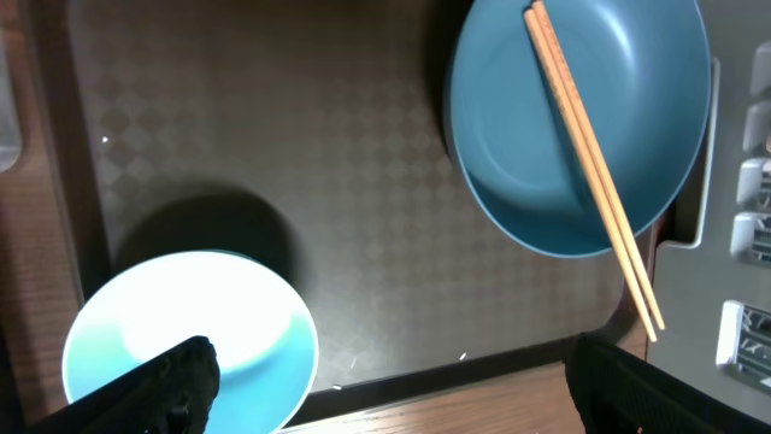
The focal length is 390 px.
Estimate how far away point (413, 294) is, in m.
0.282
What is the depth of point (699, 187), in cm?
31.1
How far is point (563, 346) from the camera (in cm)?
33.4
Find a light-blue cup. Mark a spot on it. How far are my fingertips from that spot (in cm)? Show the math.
Where the fingertips would meet: at (384, 356), depth ≈ 9.5 cm
Light-blue cup: at (151, 308), depth ≈ 22.7 cm
Forward = object depth − fingertip depth = 22.7 − 9.5 = 13.2 cm
Right of the fingertips ≈ -13.8 cm
Down from the fingertips ≈ 1.9 cm
Distance = √(forward² + right² + down²) = √(13.2² + (-13.8)² + 1.9²) = 19.2 cm
